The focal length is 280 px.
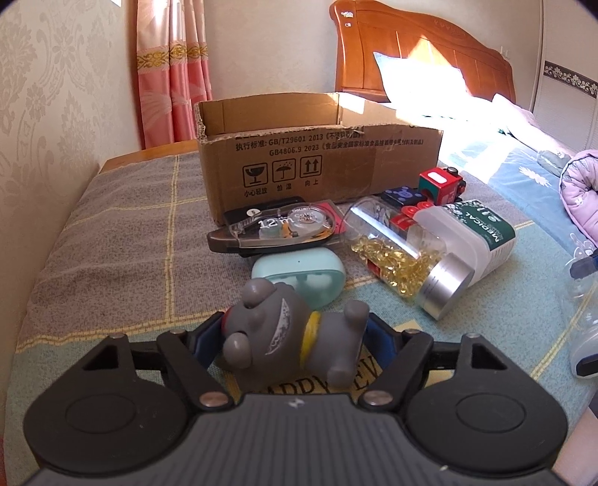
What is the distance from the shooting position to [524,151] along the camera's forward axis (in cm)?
97.4

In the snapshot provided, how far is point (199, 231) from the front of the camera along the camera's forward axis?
23.2 cm

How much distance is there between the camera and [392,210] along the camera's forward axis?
18.1 centimetres

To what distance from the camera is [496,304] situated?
0.173 m

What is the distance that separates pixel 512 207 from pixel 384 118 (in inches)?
8.81

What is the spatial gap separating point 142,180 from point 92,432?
32.6 cm

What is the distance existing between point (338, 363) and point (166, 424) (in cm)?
7.6

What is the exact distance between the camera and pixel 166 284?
0.186 metres

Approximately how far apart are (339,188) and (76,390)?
0.249 metres

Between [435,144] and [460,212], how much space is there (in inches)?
4.67

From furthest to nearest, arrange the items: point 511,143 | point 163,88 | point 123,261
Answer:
1. point 511,143
2. point 163,88
3. point 123,261

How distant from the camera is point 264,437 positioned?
47 millimetres

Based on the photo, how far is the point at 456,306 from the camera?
17.4 centimetres

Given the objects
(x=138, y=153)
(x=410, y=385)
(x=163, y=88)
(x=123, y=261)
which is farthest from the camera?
(x=163, y=88)

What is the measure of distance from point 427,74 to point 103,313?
1.746m

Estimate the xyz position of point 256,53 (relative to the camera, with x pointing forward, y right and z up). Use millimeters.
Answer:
(1145, -200, 1004)

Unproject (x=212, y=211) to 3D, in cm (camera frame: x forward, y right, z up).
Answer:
(22.5, -7.0, 3.4)

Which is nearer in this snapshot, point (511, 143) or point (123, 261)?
point (123, 261)

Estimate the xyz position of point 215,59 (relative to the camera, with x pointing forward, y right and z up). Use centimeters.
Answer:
(109.2, -39.8, 94.4)

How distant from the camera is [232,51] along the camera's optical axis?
110.0 cm

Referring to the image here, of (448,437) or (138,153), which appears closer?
(448,437)

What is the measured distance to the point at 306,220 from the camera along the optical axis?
0.626 feet

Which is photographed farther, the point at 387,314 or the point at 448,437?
the point at 387,314
